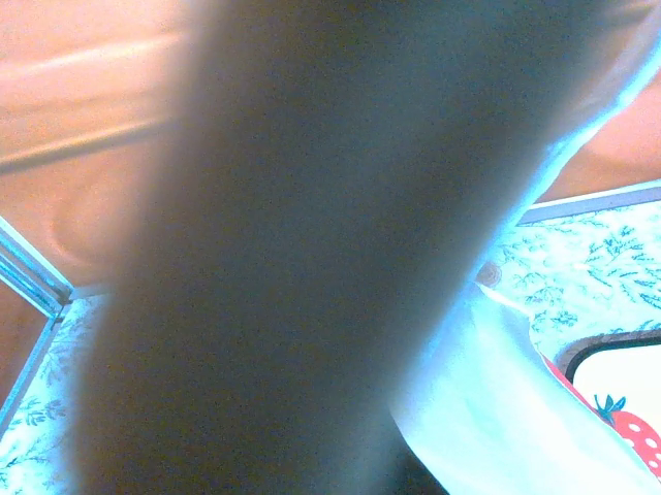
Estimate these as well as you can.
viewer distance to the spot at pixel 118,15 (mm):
339
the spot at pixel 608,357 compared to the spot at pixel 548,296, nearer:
spot at pixel 608,357
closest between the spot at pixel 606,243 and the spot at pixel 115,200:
spot at pixel 606,243
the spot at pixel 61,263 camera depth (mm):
540
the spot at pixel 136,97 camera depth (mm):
387
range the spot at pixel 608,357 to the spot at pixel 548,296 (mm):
74
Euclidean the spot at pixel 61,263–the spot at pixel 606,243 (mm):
660
